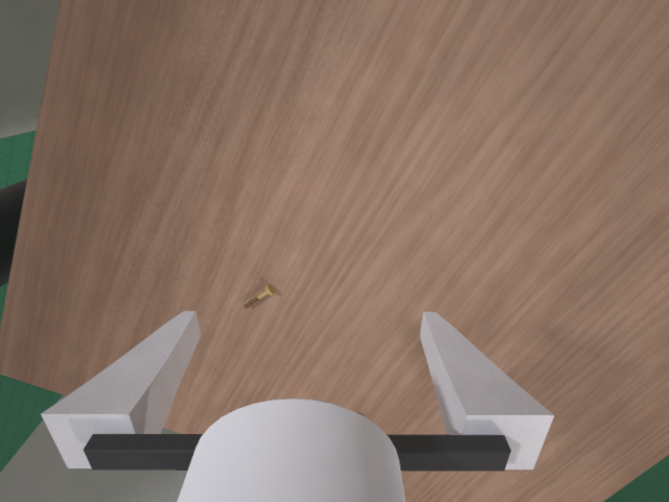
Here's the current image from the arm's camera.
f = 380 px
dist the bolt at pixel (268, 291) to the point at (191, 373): 13.0 cm
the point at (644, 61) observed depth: 25.2 cm
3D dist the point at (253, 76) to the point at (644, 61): 25.8 cm
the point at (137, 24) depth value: 24.1 cm
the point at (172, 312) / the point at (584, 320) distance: 36.9 cm
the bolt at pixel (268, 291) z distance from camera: 31.9 cm
